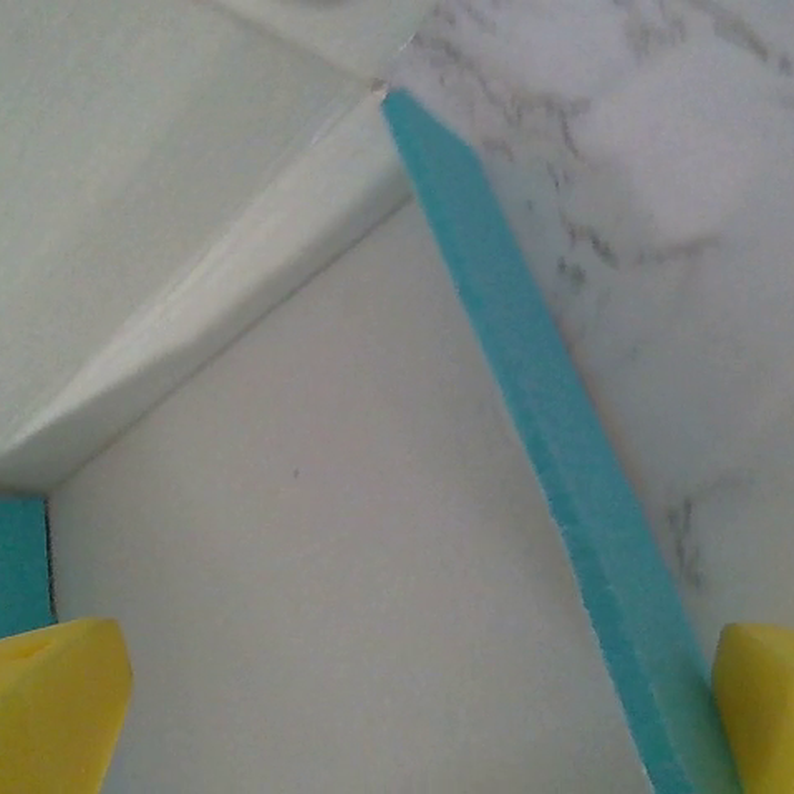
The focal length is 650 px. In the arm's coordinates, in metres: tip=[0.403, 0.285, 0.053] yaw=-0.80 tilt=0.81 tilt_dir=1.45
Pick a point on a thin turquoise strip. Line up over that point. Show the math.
Thin turquoise strip: at (657, 667)
Where the gripper would land: (532, 620)
Offset right in the image ~ 0.030 m
Offset up in the image ~ 0.000 m
Image right, in the arm's axes = (cos(yaw), sin(yaw)) = (cos(-0.80), sin(-0.80)) = (0.697, -0.717)
Image up, in the arm's axes = (-sin(yaw), cos(yaw)) = (0.717, 0.697)
Move = offset right * image right + offset up * image up = 0.030 * (0.697, -0.717) + 0.000 * (0.717, 0.697) = (0.021, -0.022) m
Goal = tip + move = (0.403, 0.285) + (0.021, -0.022) = (0.424, 0.263) m
Distance to move = sqrt(0.021**2 + (-0.022)**2) = 0.030 m
Lined up before moving (within 0.02 m)? 0.030 >= 0.02, so no
